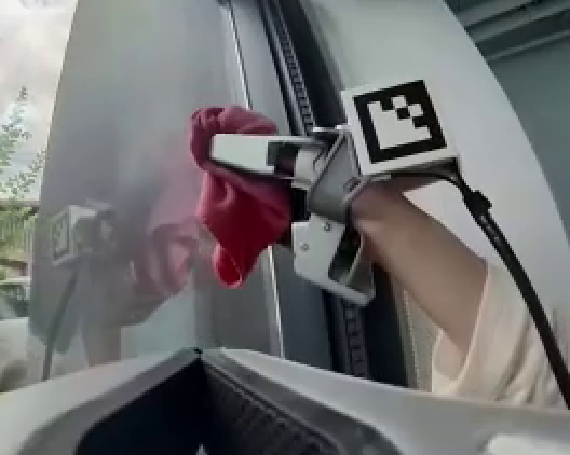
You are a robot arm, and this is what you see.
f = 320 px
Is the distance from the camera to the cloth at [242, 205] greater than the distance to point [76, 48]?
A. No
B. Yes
A

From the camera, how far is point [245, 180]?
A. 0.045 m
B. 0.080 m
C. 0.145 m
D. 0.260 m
D

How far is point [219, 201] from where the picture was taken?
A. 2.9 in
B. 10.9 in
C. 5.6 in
B

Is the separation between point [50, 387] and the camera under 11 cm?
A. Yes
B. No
A

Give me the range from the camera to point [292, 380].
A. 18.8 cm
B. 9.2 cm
B

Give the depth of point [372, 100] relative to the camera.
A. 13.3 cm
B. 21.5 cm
B

